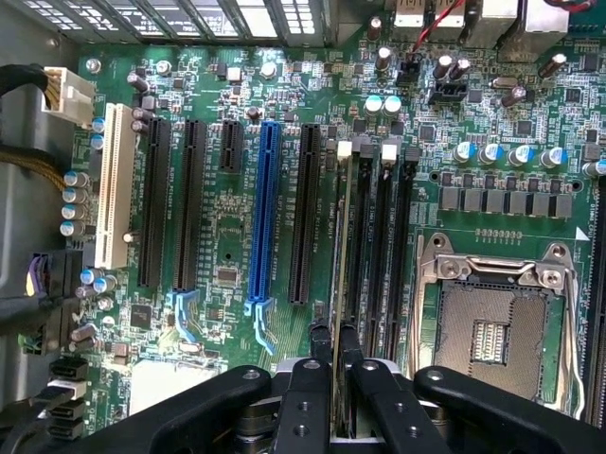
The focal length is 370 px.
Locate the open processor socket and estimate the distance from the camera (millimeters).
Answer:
(492,326), 180 millimeters

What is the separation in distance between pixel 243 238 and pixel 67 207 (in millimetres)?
97

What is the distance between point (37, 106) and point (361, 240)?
182 mm

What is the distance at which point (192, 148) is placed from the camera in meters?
0.190

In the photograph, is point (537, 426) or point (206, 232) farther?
point (206, 232)

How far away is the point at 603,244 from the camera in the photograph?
172 millimetres

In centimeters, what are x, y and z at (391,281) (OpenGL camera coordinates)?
(4.4, -2.5, -18.5)

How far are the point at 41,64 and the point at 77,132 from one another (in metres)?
0.037

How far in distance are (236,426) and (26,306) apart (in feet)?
0.355

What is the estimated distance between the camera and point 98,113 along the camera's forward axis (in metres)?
0.206

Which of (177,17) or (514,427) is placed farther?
(177,17)

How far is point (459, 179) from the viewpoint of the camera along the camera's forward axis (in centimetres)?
18.3

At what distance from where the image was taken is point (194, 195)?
194 mm

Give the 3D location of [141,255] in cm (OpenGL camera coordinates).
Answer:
(-8.4, -1.3, -19.5)

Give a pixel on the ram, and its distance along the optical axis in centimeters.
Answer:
(339, 256), 18.8 centimeters

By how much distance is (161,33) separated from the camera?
0.192 metres

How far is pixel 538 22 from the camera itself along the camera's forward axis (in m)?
0.151

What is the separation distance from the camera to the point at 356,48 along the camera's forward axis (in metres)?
0.189

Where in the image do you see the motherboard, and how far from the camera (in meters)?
(227, 236), 0.198 meters

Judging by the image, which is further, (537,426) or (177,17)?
(177,17)
